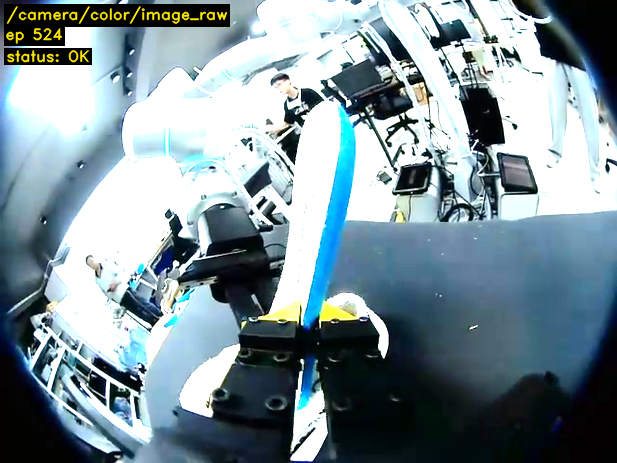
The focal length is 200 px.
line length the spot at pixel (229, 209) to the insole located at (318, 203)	18.7 centimetres
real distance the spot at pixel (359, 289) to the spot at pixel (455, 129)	86.7 centimetres
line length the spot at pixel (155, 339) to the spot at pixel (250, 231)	155.0 centimetres
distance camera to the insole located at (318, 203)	8.2 centimetres
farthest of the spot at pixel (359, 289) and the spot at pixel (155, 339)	the spot at pixel (155, 339)
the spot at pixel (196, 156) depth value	27.1 centimetres
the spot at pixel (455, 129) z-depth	64.9 centimetres
